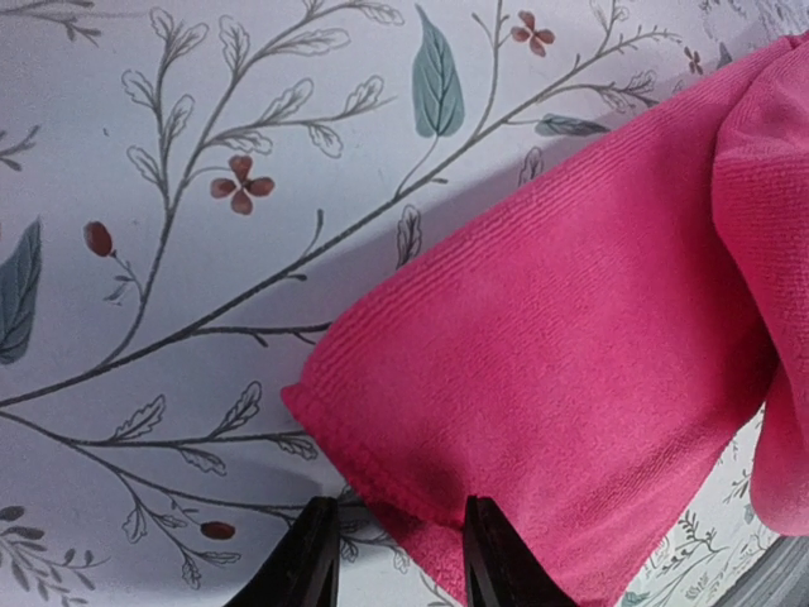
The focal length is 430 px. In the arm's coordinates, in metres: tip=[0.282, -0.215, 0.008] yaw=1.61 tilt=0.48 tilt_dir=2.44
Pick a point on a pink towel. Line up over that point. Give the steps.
Pink towel: pixel (565, 363)
Spot straight below the gripper: (402, 515)
Gap right in the image ~ 0.043 m
Gap up in the image ~ 0.034 m
Image right, in the arm's axes = (cos(yaw), sin(yaw)) = (cos(1.61), sin(1.61)) = (-0.039, 0.999)
Image up, in the arm's axes = (-sin(yaw), cos(yaw)) = (-0.999, -0.039)
Move = gap right * image right + gap up * image up = 0.043 * (-0.039, 0.999) + 0.034 * (-0.999, -0.039) = (-0.036, 0.042) m
New position = tip + move = (0.282, -0.215) + (-0.036, 0.042) = (0.246, -0.173) m
Length of the move = sqrt((-0.036)**2 + 0.042**2) = 0.055 m
Lined up to begin with (within 0.02 m)? 0.055 >= 0.02, so no
